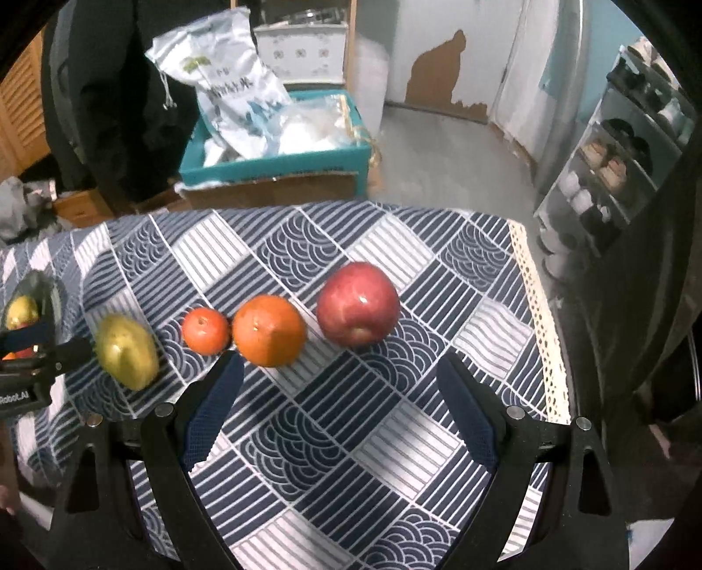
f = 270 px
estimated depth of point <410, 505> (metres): 0.17
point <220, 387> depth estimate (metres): 0.09
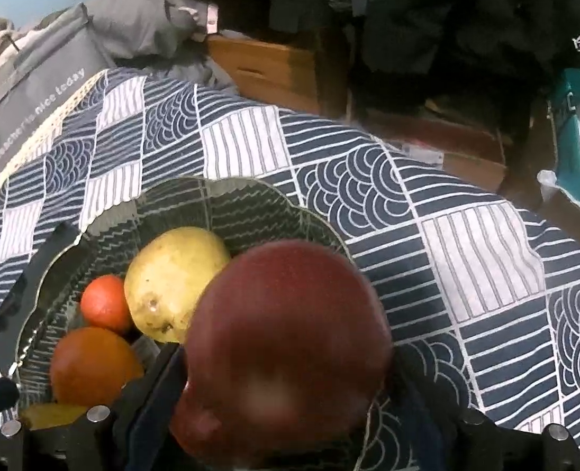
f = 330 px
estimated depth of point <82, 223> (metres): 0.28
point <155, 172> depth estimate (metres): 0.28
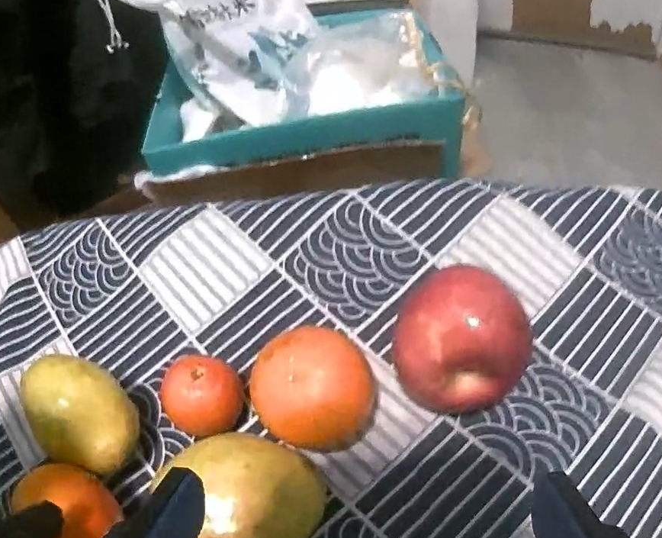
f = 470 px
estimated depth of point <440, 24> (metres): 0.95
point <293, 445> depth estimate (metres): 0.22
